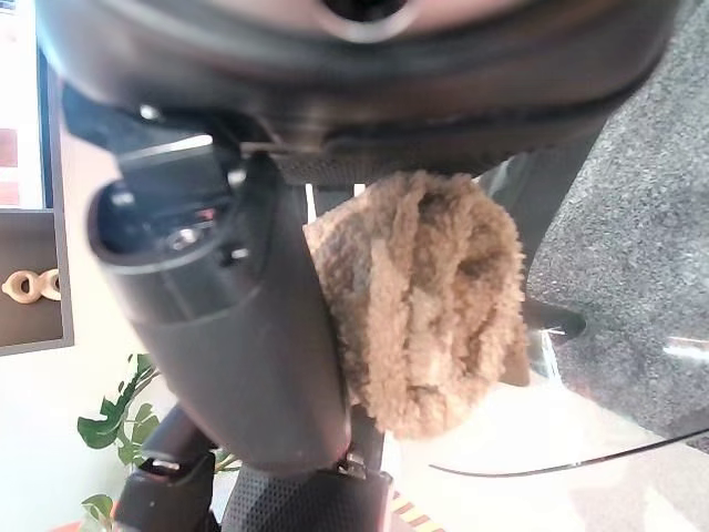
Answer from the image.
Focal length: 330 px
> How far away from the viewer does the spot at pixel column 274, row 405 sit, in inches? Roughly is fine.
3
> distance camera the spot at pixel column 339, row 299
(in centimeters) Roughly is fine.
9
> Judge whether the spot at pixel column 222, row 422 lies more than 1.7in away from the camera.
Yes.
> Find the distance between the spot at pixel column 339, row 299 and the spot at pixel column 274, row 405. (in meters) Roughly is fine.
0.03
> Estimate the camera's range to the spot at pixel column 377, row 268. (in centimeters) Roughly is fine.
8
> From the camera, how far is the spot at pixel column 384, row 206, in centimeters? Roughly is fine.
8
